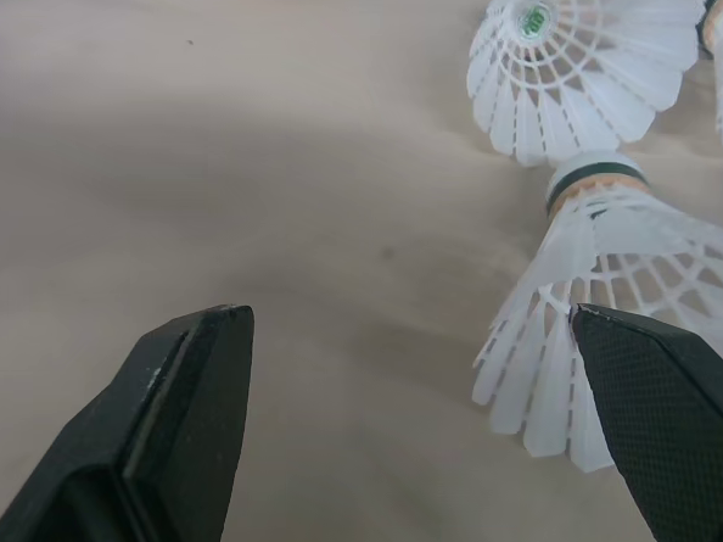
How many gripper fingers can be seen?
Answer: Two gripper fingers can be seen.
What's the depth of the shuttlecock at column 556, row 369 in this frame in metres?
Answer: approximately 0.108 meters
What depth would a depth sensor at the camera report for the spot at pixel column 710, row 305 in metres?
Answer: approximately 0.118 meters
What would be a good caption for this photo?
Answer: A robot gripper's dark fingers reach over a pale surface with white shuttlecocks on it.
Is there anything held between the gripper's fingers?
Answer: No, nothing is held between them.
